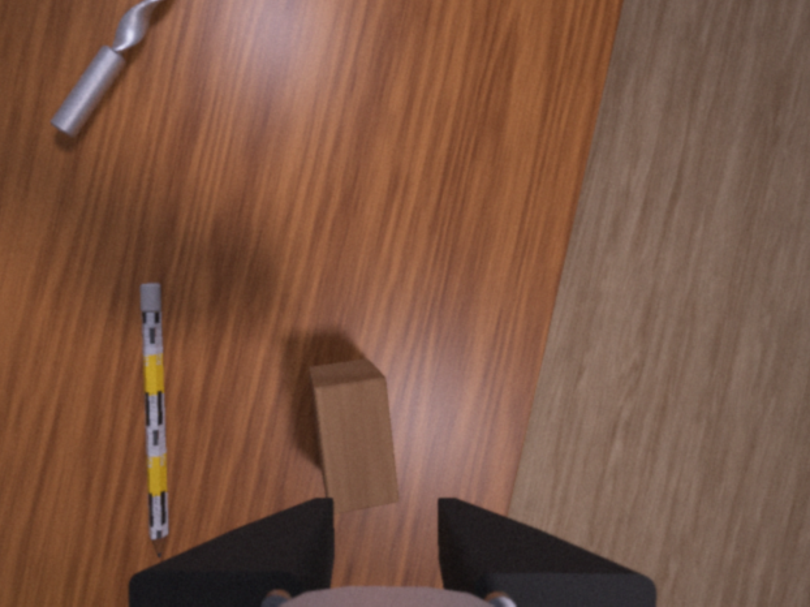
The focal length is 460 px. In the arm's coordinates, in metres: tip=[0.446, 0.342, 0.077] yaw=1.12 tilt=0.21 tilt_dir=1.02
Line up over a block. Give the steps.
Block: at (354, 435)
Where the gripper would land: (347, 429)
Offset right in the picture ≈ 0.003 m
Offset up in the picture ≈ -0.003 m
Picture right, in the arm's axes = (cos(yaw), sin(yaw)) = (cos(1.12), sin(1.12)) = (0.436, 0.900)
Picture up, in the arm's axes = (-sin(yaw), cos(yaw)) = (-0.900, 0.436)
Move = offset right · picture right + offset up · picture up = 0.003 · (0.436, 0.900) + (-0.003) · (-0.900, 0.436) = (0.004, 0.001) m
Target = tip + move = (0.446, 0.342) + (0.004, 0.001) = (0.450, 0.343) m
Distance to move = √(0.004² + 0.001²) = 0.004 m
Lined up before the move (within 0.02 m)? 0.004 < 0.02, so yes
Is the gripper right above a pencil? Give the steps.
Pencil: at (154, 414)
Where the gripper would land: (347, 429)
Offset right in the picture ≈ -0.092 m
Offset up in the picture ≈ 0.001 m
Picture right, in the arm's axes = (cos(yaw), sin(yaw)) = (cos(1.12), sin(1.12)) = (0.436, 0.900)
Picture up, in the arm's axes = (-sin(yaw), cos(yaw)) = (-0.900, 0.436)
Move = offset right · picture right + offset up · picture up = -0.092 · (0.436, 0.900) + 0.001 · (-0.900, 0.436) = (-0.041, -0.082) m
Target = tip + move = (0.446, 0.342) + (-0.041, -0.082) = (0.405, 0.260) m
Distance to move = √((-0.041)² + (-0.082)²) = 0.092 m
Lined up (within 0.02 m)? 0.092 ≥ 0.02, so no
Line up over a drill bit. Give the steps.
Drill bit: at (108, 61)
Where the gripper would land: (347, 429)
Offset right in the picture ≈ -0.105 m
Offset up in the picture ≈ 0.170 m
Picture right, in the arm's axes = (cos(yaw), sin(yaw)) = (cos(1.12), sin(1.12)) = (0.436, 0.900)
Picture up, in the arm's axes = (-sin(yaw), cos(yaw)) = (-0.900, 0.436)
Move = offset right · picture right + offset up · picture up = -0.105 · (0.436, 0.900) + 0.170 · (-0.900, 0.436) = (-0.199, -0.020) m
Target = tip + move = (0.446, 0.342) + (-0.199, -0.020) = (0.247, 0.322) m
Distance to move = √((-0.199)² + (-0.020)²) = 0.200 m
Lined up before the move (within 0.02 m)? 0.200 ≥ 0.02, so no
